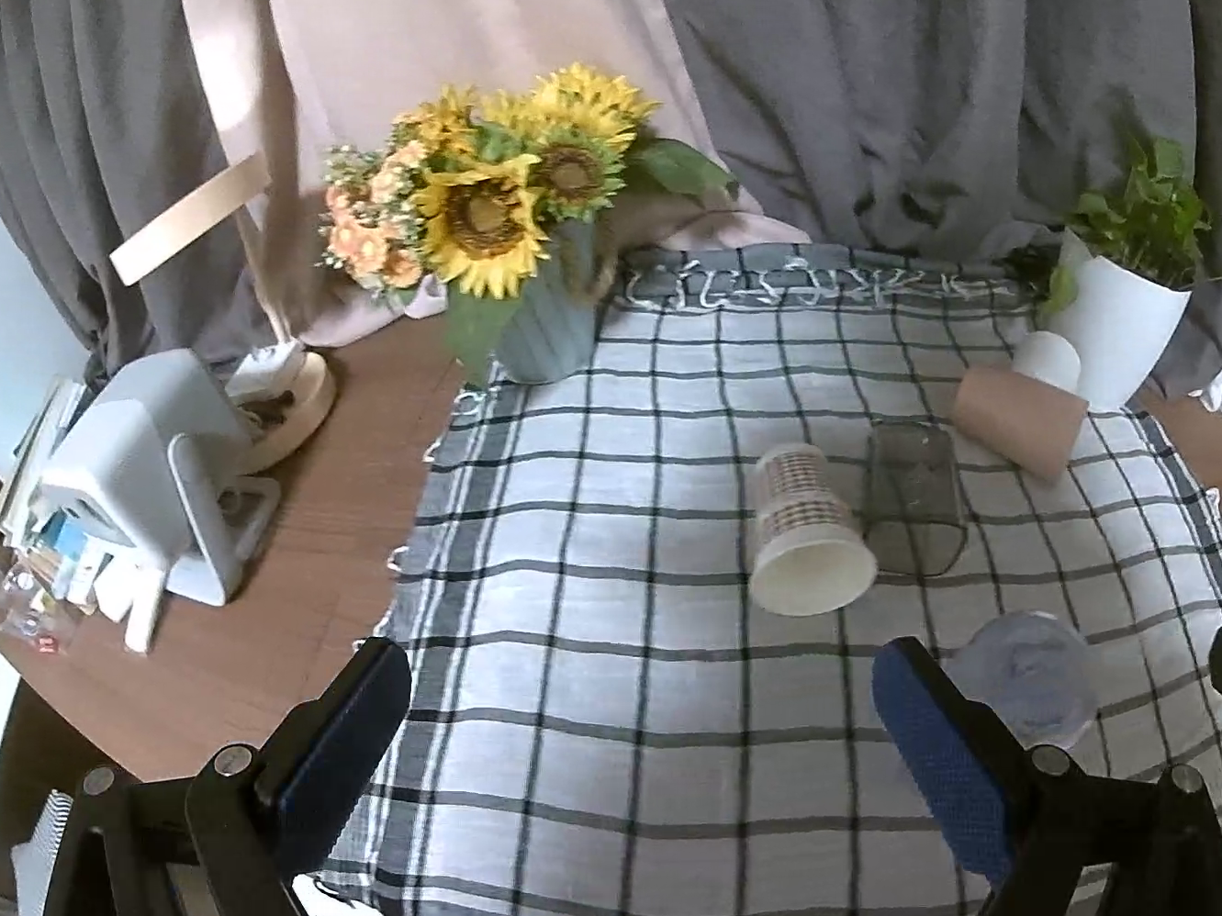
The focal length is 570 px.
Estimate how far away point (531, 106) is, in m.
0.336
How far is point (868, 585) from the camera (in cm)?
31.3
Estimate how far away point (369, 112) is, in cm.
40.9
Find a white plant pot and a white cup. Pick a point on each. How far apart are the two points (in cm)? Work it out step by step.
White plant pot: pixel (1108, 336), depth ≈ 35.9 cm
White cup: pixel (812, 560), depth ≈ 29.8 cm
Offset across the image ≈ 36.3 cm
Depth offset = 35.9 - 29.8 = 6.1 cm
Straight-line distance = √(offset across the image² + depth offset²) = √(36.3² + 6.1²) = 36.8 cm
